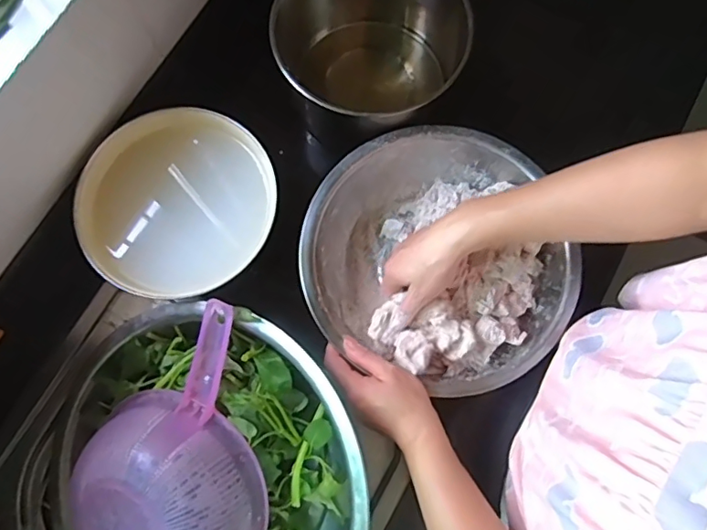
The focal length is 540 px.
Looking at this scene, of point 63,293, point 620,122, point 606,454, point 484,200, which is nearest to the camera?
point 606,454

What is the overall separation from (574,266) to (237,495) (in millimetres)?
401

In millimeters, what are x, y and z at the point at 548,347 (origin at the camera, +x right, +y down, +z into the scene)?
(193, 82, 533)

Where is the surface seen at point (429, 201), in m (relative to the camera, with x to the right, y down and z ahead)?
(0.090, -0.075, 0.637)

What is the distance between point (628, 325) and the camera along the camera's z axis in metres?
0.426

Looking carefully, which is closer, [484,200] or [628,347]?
[628,347]

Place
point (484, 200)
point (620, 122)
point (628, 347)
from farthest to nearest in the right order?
point (620, 122) > point (484, 200) > point (628, 347)

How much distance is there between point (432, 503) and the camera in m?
0.448

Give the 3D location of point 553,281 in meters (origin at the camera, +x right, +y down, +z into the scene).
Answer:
(0.213, 0.018, 0.572)

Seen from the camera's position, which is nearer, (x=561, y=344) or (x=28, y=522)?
(x=561, y=344)

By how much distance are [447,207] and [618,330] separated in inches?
9.06

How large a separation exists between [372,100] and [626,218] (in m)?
0.359

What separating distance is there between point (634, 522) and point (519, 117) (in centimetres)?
76.7

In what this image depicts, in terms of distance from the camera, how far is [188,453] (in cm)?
49.4

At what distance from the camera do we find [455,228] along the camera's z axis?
0.477 meters

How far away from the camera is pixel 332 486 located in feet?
1.815

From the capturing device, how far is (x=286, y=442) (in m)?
0.555

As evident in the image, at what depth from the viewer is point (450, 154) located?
617 mm

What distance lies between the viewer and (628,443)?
0.331m

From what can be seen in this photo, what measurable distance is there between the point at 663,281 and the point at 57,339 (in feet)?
2.393

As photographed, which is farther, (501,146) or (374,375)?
(501,146)

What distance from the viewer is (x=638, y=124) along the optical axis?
34.70 inches

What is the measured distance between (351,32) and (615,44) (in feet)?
1.345
